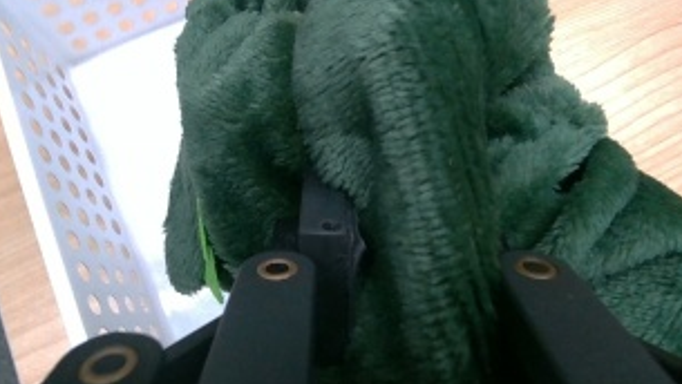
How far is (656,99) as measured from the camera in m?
0.29

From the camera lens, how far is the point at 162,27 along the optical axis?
285 mm

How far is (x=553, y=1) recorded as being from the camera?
30.2 cm

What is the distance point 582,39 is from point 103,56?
291 mm

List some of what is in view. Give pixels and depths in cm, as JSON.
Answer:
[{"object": "basket", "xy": [43, 119], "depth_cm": 21.8}, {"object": "fleece", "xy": [437, 130], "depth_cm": 7.7}]

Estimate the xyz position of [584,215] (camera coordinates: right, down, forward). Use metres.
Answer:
(0.047, 0.005, 0.096)

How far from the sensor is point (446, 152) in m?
0.08

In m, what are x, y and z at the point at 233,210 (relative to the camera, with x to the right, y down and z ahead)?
(-0.021, 0.004, 0.093)

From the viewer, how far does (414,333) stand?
74 mm

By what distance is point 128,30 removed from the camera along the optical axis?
27.5 centimetres

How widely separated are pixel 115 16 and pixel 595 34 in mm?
286

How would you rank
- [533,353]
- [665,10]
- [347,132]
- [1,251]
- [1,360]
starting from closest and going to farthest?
[533,353] → [347,132] → [1,251] → [665,10] → [1,360]

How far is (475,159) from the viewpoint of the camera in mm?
81

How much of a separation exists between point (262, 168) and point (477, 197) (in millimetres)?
40

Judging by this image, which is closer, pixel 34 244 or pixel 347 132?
pixel 347 132

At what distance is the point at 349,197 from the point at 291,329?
3.1cm

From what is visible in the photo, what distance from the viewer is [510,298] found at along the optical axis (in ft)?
0.23

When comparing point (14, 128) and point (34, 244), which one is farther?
point (34, 244)
